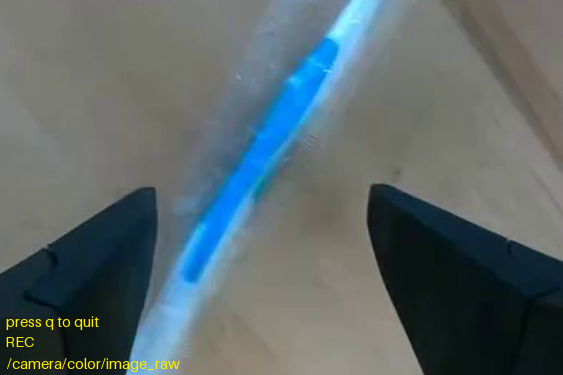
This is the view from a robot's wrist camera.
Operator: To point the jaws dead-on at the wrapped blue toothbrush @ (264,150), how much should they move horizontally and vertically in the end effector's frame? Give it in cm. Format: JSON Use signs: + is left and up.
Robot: {"left_cm": 0.2, "up_cm": 1.2}
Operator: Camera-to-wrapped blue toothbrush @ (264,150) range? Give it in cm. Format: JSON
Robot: {"value_cm": 11.1}
